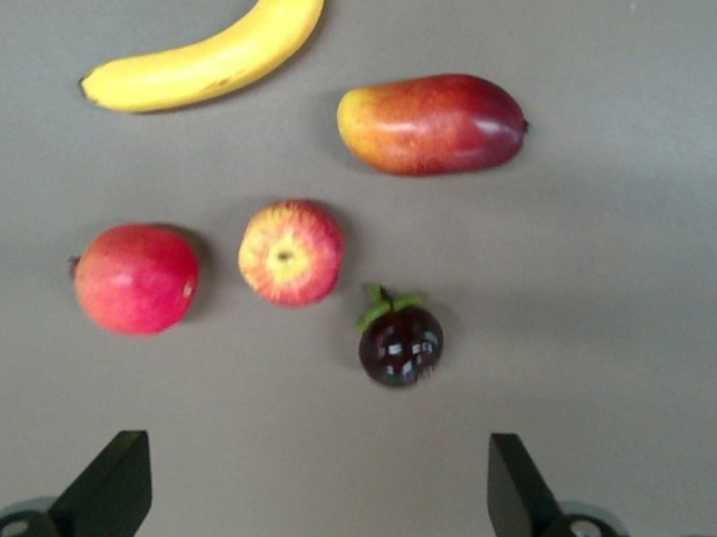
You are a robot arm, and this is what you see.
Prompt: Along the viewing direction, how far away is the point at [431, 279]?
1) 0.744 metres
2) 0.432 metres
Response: 2

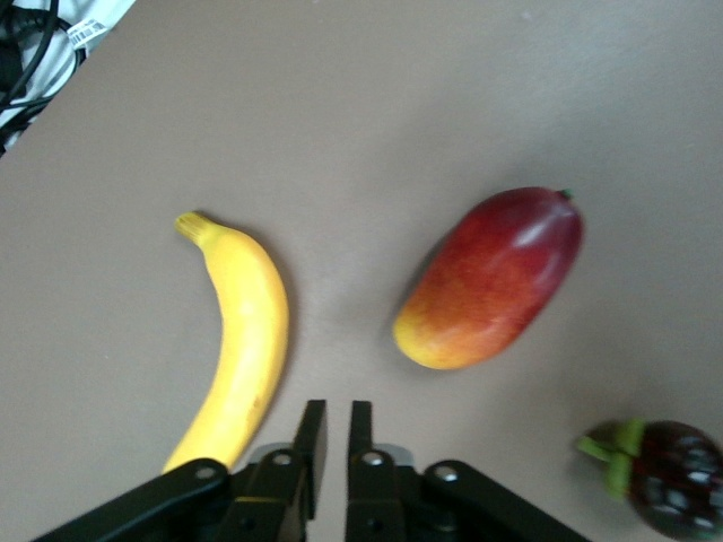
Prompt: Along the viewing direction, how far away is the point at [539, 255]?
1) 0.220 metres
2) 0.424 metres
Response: 1

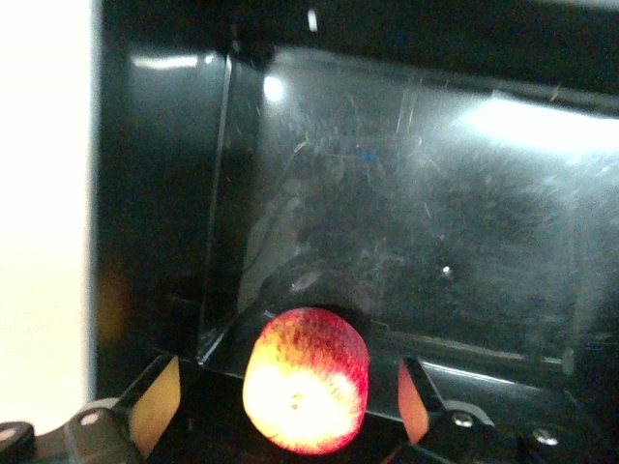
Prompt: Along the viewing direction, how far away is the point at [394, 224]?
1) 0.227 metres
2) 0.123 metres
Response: 1

